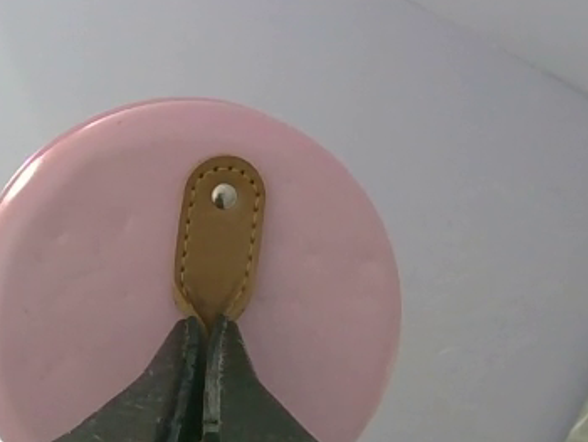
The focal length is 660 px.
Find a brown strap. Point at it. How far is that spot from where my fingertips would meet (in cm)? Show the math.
Where the fingertips would meet: at (207, 336), depth ≈ 14.9 cm
Brown strap: at (220, 227), depth ≈ 15.2 cm
Ahead = object depth − fingertip depth = 15.2 − 14.9 = 0.3 cm
Right of the fingertips ≈ 0.3 cm
Down from the fingertips ≈ -2.4 cm
Straight-line distance = √(ahead² + right² + down²) = √(0.3² + 0.3² + (-2.4)²) = 2.4 cm
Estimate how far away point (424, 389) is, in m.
0.835
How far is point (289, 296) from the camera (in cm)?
15.9
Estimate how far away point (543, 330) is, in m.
0.837
